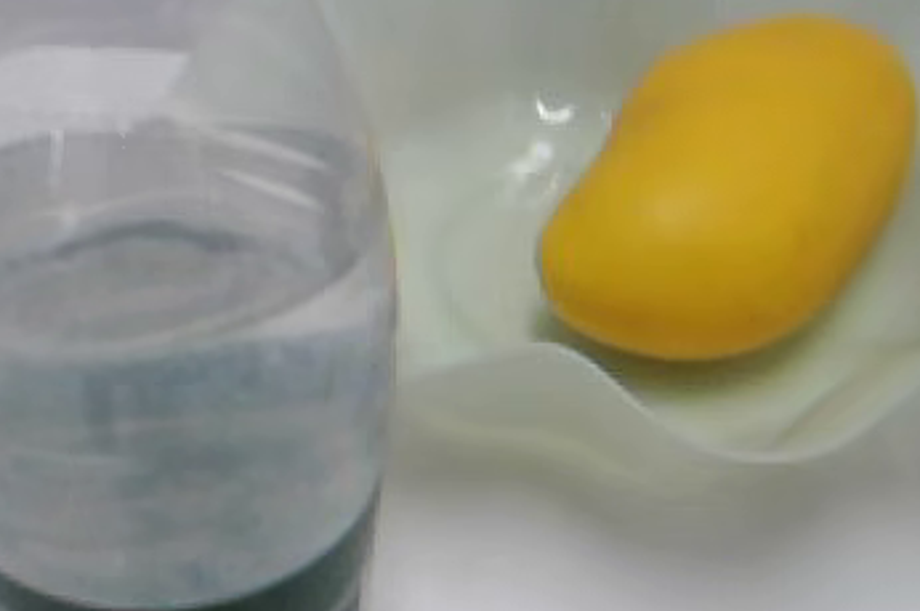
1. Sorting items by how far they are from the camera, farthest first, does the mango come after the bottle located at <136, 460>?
no
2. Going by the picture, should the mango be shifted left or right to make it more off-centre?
right
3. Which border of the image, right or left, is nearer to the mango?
right
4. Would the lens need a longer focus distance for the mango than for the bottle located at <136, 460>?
yes
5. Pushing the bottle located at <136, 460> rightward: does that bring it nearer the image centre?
yes
